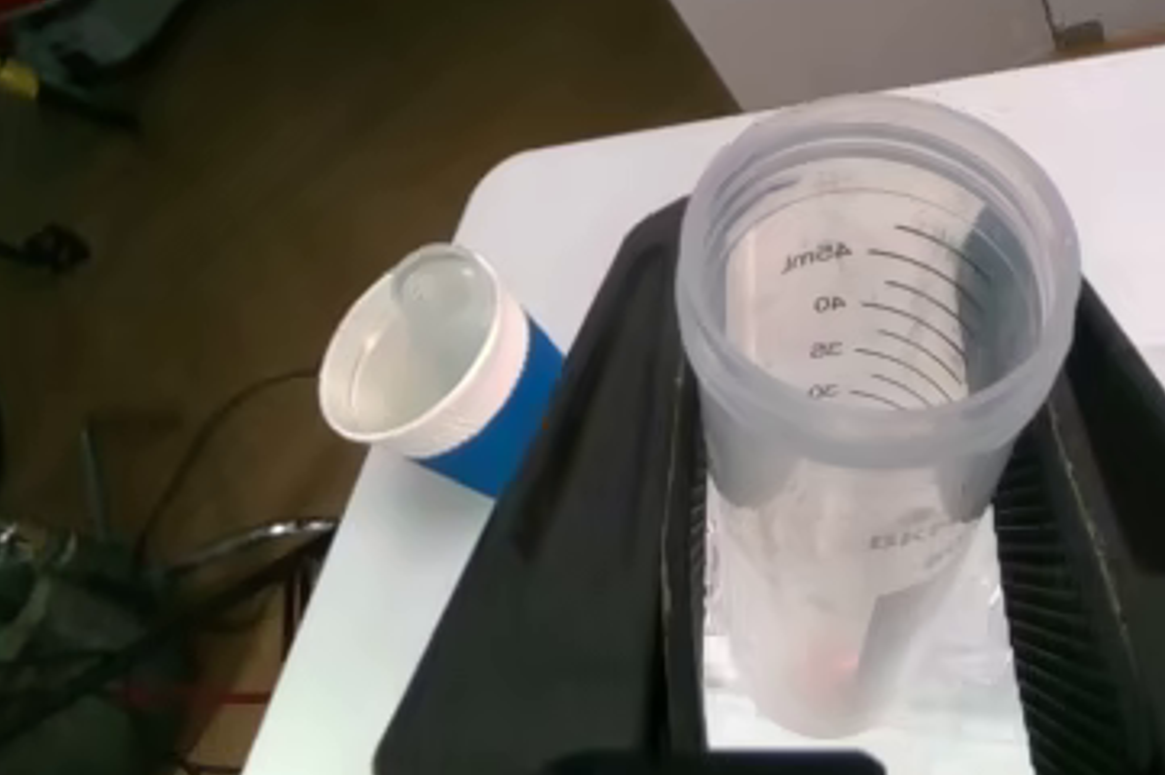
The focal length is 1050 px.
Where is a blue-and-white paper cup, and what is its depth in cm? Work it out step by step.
Position in the image: (443, 363)
Endpoints: (402, 450), (491, 271)
Apparent span = sqrt((491 - 402)^2 + (450 - 271)^2) = 200 px
Real span: about 6.7 cm
Depth = focal length * real span / apparent span = 1050 * 6.7 / 200 = 35.2 cm
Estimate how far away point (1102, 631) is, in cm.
7.6
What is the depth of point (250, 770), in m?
0.413
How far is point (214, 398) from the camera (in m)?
1.921
